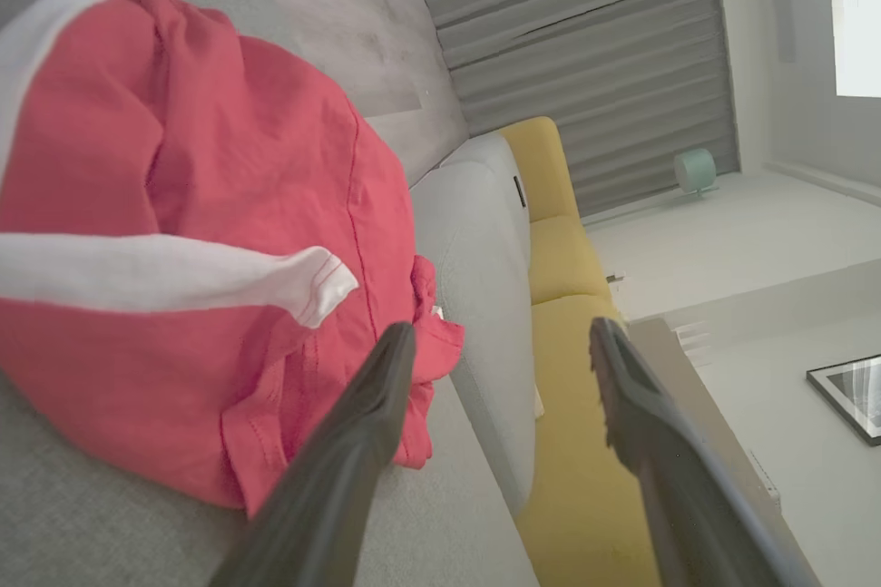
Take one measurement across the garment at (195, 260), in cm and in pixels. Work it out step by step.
Real size ≈ 16.9 cm
Edges: (27, 399), (365, 121)
Size in the image = √((365 − 27)² + (399 − 121)²) = 438 px
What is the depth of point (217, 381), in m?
0.156
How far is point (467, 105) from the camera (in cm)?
352.7
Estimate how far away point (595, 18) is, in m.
3.249
